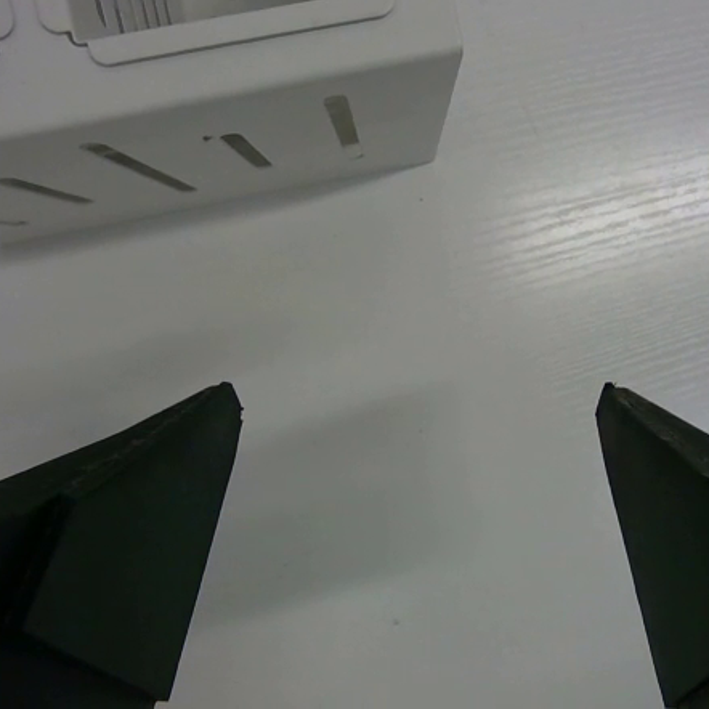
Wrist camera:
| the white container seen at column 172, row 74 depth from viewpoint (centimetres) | 13.9 |
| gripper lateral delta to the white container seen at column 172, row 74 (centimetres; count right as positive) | -5.3 |
